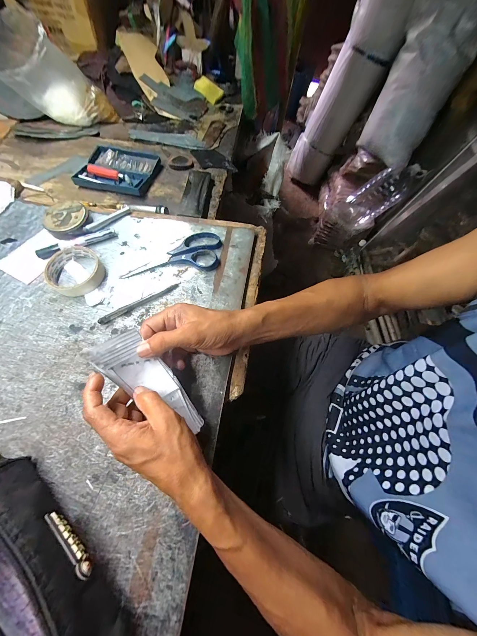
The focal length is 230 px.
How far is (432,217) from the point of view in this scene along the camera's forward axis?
4.374 feet

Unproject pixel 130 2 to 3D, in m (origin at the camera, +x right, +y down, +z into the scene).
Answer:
(-0.347, -1.014, 0.753)

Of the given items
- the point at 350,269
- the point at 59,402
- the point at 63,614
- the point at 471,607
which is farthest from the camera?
the point at 350,269

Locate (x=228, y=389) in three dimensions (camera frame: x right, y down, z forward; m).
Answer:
(-0.014, 0.100, 0.325)

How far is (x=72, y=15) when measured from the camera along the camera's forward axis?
2.263 feet

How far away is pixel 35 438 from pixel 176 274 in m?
0.292

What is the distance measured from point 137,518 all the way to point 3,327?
0.336 metres

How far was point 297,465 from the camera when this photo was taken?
48.2cm

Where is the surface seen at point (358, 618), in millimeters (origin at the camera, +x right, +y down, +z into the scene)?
(114, 285, 222)

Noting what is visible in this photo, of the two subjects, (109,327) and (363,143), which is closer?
(109,327)

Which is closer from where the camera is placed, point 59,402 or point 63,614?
point 63,614

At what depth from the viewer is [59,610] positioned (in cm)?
19.0

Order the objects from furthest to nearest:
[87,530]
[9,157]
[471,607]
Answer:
1. [9,157]
2. [87,530]
3. [471,607]

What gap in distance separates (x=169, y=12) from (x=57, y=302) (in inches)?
37.91

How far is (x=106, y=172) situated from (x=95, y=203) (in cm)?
8.1

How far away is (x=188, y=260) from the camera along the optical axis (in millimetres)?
399

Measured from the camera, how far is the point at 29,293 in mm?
383

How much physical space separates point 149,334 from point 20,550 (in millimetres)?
212

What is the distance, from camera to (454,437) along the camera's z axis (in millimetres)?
217

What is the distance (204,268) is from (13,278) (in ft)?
1.050

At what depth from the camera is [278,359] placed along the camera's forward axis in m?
0.545

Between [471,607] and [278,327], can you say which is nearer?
[471,607]

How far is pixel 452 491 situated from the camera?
0.700 feet
